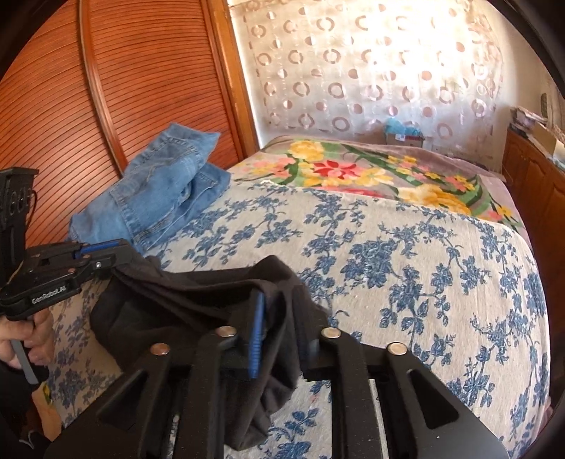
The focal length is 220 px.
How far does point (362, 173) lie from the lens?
884mm

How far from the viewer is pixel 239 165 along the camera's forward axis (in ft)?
3.43

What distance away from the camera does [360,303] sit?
6.59 inches

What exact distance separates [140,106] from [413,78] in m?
1.82

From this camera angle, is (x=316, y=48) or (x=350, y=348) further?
(x=316, y=48)

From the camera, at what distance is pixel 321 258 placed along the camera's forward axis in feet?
0.70

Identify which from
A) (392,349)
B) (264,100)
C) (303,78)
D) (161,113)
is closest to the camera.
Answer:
(392,349)

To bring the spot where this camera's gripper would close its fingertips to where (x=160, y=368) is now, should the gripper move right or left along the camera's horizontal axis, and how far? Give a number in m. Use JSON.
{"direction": "left", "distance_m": 0.040}

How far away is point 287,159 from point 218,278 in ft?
3.16

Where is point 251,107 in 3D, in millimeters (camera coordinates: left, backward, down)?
(255, -1968, -1300)

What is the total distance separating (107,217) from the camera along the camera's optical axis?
0.20 m

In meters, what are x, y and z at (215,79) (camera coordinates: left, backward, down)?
(0.328, -0.926, -0.836)

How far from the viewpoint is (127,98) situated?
575mm

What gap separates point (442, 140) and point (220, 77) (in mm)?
1717

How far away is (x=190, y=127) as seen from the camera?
900 mm

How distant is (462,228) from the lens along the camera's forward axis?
0.641ft

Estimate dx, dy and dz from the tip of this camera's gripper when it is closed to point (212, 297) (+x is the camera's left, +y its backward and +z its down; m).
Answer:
(0.043, -0.006, 0.006)

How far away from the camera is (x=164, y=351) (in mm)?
63

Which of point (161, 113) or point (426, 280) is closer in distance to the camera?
point (426, 280)

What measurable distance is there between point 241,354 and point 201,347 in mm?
15

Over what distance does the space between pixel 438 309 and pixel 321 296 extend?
0.11 m

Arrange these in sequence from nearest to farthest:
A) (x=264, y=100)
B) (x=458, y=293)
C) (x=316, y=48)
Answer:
(x=458, y=293)
(x=316, y=48)
(x=264, y=100)

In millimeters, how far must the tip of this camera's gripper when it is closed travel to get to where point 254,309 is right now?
37

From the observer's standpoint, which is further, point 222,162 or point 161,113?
point 222,162

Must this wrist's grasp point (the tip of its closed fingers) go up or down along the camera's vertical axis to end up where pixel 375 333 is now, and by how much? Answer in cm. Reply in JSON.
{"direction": "down", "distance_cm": 4.1}

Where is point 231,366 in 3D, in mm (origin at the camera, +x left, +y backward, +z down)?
(15, -62, 44)

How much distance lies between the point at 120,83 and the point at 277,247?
89.6 cm
